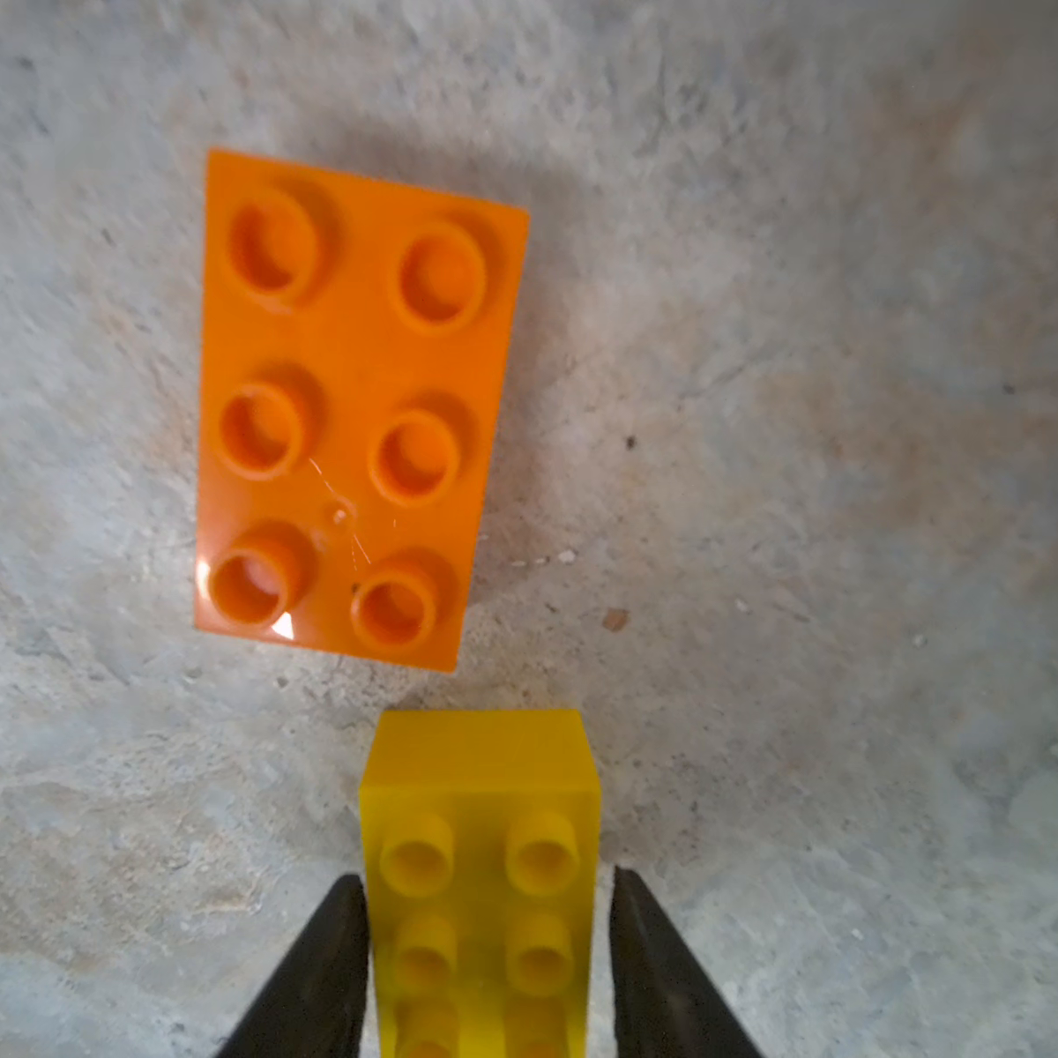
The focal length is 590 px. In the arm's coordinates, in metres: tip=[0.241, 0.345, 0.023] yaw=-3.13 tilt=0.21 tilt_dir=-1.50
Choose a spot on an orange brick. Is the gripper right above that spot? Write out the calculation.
Orange brick: at (353, 402)
Where the gripper would land: (484, 898)
Offset right in the image: about -0.015 m
Offset up in the image: about 0.072 m
Image right, in the arm's axes = (cos(yaw), sin(yaw)) = (cos(-3.13), sin(-3.13)) = (-1.000, -0.012)
Image up, in the arm's axes = (-sin(yaw), cos(yaw)) = (0.012, -1.000)
Move = offset right * image right + offset up * image up = -0.015 * (-1.000, -0.012) + 0.072 * (0.012, -1.000) = (0.016, -0.072) m
Target = tip + move = (0.241, 0.345) + (0.016, -0.072) = (0.257, 0.273) m
Distance to move = sqrt(0.016^2 + (-0.072)^2) = 0.074 m
Lined up (within 0.02 m)? 0.074 >= 0.02, so no
